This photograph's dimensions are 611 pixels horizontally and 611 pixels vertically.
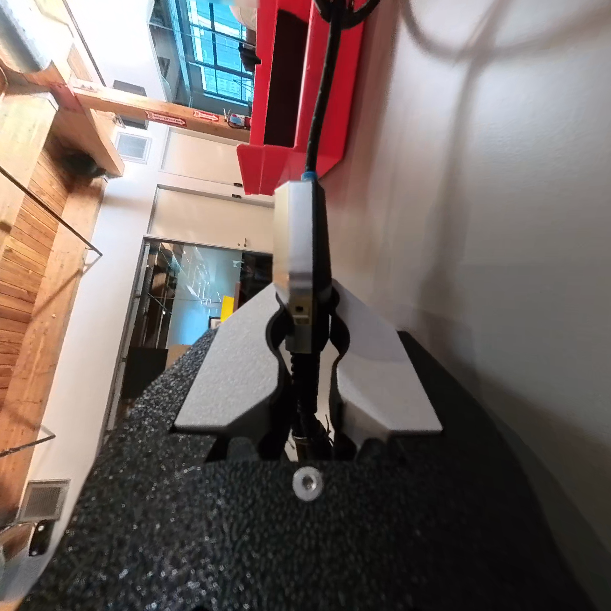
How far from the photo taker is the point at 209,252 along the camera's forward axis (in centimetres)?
421.3

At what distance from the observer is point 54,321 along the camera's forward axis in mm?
3311

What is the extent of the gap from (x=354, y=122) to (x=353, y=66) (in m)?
0.046

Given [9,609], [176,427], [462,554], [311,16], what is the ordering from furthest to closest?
[9,609], [311,16], [176,427], [462,554]

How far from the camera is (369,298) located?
17.8 cm

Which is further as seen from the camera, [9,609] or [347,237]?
[9,609]

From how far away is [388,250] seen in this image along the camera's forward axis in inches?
6.29

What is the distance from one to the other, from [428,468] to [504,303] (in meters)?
0.060

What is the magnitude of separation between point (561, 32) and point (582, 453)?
117mm

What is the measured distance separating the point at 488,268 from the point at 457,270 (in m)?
0.014

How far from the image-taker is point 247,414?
66mm

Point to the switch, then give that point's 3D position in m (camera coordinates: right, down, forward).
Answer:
(292, 244), at (-0.004, -0.019, 0.081)

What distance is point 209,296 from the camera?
4.050m

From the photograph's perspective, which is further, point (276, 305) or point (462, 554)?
point (276, 305)

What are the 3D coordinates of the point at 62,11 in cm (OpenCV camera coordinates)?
(-290.9, -352.3, 307.0)

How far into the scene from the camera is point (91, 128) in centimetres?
327.0

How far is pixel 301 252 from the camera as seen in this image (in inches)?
3.19

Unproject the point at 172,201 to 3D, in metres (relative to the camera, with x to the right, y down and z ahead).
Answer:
(-2.200, -1.720, 4.245)
